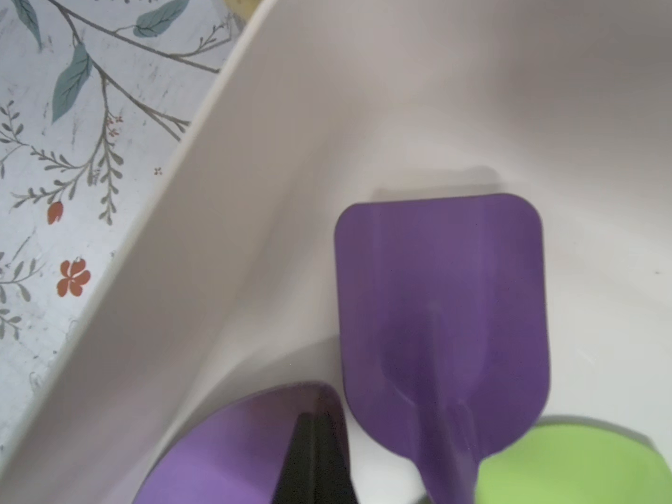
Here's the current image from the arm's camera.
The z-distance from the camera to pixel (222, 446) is twelve centimetres.
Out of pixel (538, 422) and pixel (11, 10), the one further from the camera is pixel (11, 10).
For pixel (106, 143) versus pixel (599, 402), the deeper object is pixel (106, 143).
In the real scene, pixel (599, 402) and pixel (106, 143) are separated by twenty-three centimetres, point to point.
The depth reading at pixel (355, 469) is twelve centimetres.
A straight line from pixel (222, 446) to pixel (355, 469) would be five centimetres long.
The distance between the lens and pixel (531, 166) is thirteen centimetres.
